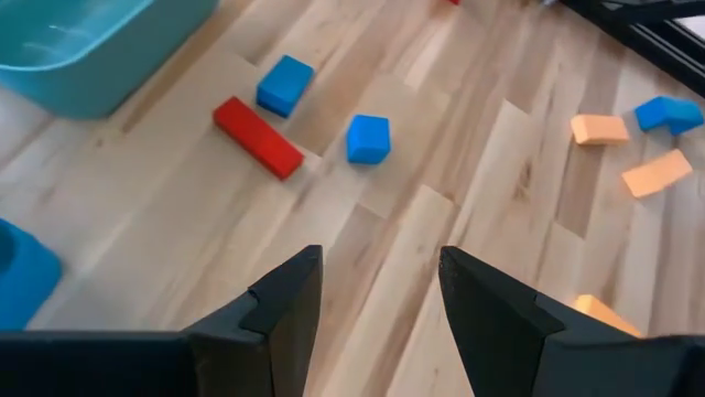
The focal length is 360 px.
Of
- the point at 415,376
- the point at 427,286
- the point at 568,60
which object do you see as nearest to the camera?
the point at 415,376

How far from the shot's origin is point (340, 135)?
0.316 m

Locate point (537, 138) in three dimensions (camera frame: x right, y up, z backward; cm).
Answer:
(19.3, 6.7, -37.6)

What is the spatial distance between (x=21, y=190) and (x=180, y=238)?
0.349 feet

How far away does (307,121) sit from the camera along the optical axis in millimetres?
311

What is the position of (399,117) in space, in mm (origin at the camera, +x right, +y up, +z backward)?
(42, 80, -337)

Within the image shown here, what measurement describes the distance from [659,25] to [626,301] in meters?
0.373

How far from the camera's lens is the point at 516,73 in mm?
398

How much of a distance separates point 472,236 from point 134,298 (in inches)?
10.51

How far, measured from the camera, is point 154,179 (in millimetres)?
262

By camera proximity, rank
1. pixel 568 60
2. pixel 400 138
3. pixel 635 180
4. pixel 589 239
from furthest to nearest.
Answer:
1. pixel 568 60
2. pixel 635 180
3. pixel 589 239
4. pixel 400 138

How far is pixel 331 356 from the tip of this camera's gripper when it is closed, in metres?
0.177

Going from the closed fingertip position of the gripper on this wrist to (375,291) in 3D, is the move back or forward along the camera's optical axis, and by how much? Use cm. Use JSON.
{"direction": "forward", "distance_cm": 17.1}

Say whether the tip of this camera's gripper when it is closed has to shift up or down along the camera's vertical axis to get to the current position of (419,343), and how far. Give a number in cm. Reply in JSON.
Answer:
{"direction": "down", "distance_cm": 9.1}

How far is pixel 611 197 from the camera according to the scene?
1.243 feet

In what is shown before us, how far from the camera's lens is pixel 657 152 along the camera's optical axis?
1.378ft

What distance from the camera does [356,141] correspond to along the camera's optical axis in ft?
0.943

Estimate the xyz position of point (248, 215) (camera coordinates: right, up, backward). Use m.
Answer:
(-0.081, -0.010, -0.272)

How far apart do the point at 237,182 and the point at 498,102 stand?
0.916 feet

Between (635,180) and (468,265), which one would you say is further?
(635,180)

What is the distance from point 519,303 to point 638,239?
400mm

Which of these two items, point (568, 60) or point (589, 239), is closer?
point (589, 239)

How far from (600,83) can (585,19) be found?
10.0 centimetres

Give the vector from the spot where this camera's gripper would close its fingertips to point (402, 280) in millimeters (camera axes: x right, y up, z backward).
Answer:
(28, -45, -180)

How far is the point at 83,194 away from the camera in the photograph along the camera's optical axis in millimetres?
247

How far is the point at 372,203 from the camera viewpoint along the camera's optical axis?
0.303m
